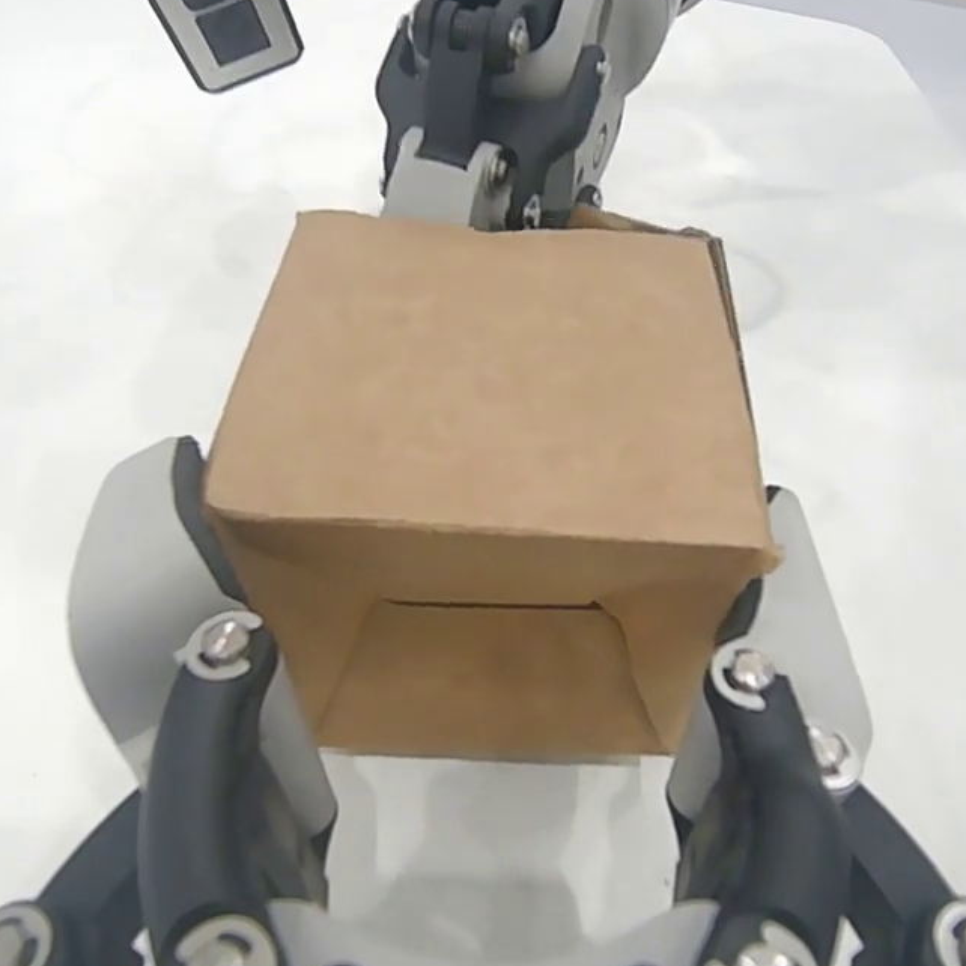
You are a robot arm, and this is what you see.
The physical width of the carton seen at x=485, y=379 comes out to 7.5 centimetres.
